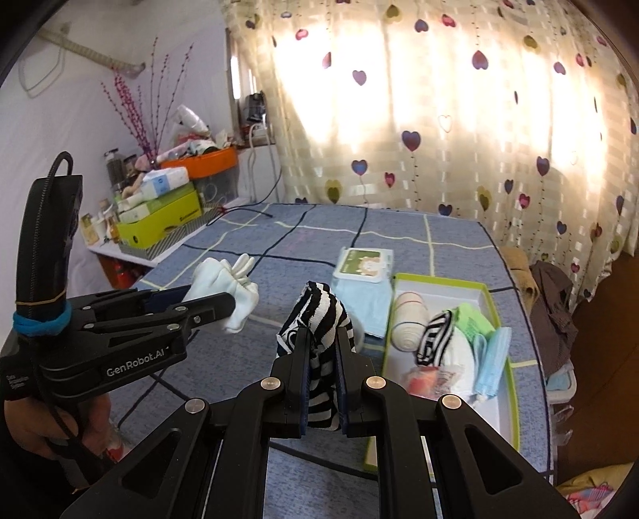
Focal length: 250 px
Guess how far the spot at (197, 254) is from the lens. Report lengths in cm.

Approximately 54.2 cm.

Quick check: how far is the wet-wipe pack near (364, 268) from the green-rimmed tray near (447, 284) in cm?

Approximately 14.8 cm.

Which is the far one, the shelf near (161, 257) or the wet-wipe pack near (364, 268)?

The shelf.

